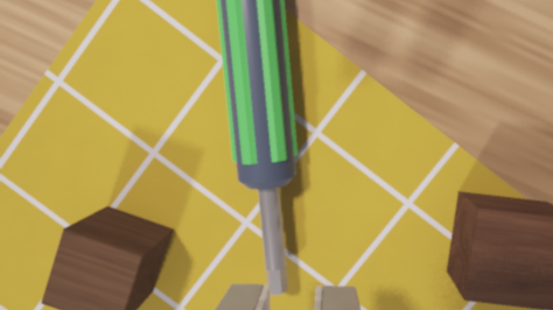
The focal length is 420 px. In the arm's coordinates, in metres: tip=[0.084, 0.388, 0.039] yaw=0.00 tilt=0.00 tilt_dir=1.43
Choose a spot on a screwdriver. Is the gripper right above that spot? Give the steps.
Screwdriver: pixel (259, 94)
Where the gripper would land: (306, 232)
Error right in the picture ~ -0.015 m
Error up in the picture ~ 0.056 m
Picture right, in the arm's axes = (cos(yaw), sin(yaw)) = (cos(0.00), sin(0.00)) = (1.000, 0.000)
Picture up, in the arm's axes = (-sin(yaw), cos(yaw)) = (0.000, 1.000)
Move = error right * picture right + error up * picture up = -0.015 * (1.000, 0.000) + 0.056 * (0.000, 1.000) = (-0.015, 0.056) m
Target = tip + move = (0.084, 0.388) + (-0.015, 0.056) = (0.069, 0.444) m
Length of the move = sqrt((-0.015)**2 + 0.056**2) = 0.058 m
Lined up (within 0.02 m)? 0.058 >= 0.02, so no
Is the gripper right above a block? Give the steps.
Block: pixel (106, 266)
Where the gripper would land: (306, 232)
Error right in the picture ~ -0.066 m
Error up in the picture ~ -0.003 m
Picture right, in the arm's axes = (cos(yaw), sin(yaw)) = (cos(0.00), sin(0.00)) = (1.000, 0.000)
Picture up, in the arm's axes = (-sin(yaw), cos(yaw)) = (0.000, 1.000)
Move = error right * picture right + error up * picture up = -0.066 * (1.000, 0.000) + (-0.003) * (0.000, 1.000) = (-0.066, -0.003) m
Target = tip + move = (0.084, 0.388) + (-0.066, -0.003) = (0.018, 0.385) m
Length of the move = sqrt((-0.066)**2 + (-0.003)**2) = 0.066 m
Lined up (within 0.02 m)? 0.066 >= 0.02, so no
